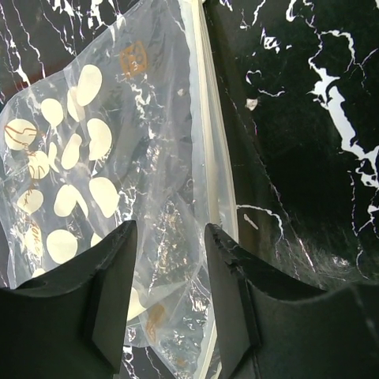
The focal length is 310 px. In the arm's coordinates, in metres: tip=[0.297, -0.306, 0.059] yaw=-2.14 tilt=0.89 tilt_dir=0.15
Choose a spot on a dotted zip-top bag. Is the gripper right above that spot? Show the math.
Dotted zip-top bag: pixel (80, 181)
Going straight down, the gripper lands at: (212, 214)
Error right in the image ≈ -0.126 m
Error up in the image ≈ 0.002 m
Image right, in the arm's axes = (cos(yaw), sin(yaw)) = (cos(-2.14), sin(-2.14)) = (-0.539, -0.842)
Image up, in the arm's axes = (-sin(yaw), cos(yaw)) = (0.842, -0.539)
Move = error right × image right + error up × image up = -0.126 × (-0.539, -0.842) + 0.002 × (0.842, -0.539) = (0.070, 0.105) m
Target = tip + move = (0.297, -0.306) + (0.070, 0.105) = (0.367, -0.201) m
Distance to move = √(0.070² + 0.105²) = 0.126 m
Lined up (within 0.02 m)? 0.126 ≥ 0.02, so no
